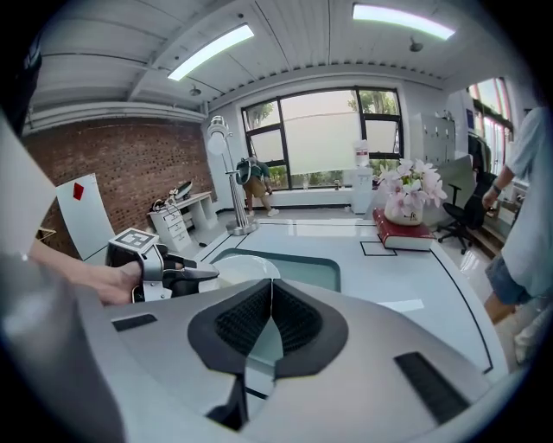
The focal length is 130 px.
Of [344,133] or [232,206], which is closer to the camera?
[344,133]

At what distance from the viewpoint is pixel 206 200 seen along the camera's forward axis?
260.4cm

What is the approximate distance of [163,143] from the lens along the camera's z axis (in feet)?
6.498

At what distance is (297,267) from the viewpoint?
1.010 feet

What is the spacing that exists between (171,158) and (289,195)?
106.61 inches

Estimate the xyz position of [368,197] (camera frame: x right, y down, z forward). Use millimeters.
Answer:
(1741, -361, 2083)

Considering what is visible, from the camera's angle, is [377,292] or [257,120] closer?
[377,292]

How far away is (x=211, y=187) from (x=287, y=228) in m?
3.509

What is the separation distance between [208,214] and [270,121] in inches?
101.04

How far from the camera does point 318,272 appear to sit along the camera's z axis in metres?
0.281

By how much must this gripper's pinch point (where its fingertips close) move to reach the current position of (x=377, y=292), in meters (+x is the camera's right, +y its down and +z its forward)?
(0.215, 0.098, 0.095)

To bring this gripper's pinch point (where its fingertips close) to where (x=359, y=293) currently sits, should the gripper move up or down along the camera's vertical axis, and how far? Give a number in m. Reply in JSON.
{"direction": "down", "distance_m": 0.100}

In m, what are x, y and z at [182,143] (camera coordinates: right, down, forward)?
(-2.113, -1.713, 2.407)

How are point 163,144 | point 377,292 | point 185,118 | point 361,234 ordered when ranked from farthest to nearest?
point 185,118 → point 163,144 → point 361,234 → point 377,292

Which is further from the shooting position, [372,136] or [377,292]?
[372,136]

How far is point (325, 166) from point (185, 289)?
3.071 meters

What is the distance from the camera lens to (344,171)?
8.463ft

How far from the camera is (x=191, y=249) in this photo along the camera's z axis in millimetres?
1932

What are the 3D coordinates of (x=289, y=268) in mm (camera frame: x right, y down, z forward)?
(37, 128, 310)

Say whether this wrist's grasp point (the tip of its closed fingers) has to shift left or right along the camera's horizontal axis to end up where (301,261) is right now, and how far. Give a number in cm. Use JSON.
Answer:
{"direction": "right", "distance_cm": 7.6}

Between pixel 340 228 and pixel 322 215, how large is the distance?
2.134m

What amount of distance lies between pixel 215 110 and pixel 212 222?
9.327ft

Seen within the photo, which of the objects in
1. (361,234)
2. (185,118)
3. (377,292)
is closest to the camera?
(377,292)

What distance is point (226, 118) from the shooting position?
2.625 meters

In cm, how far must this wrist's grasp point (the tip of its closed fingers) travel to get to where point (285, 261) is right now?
23.9

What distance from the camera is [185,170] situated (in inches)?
100.95

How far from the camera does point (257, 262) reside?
0.274 meters
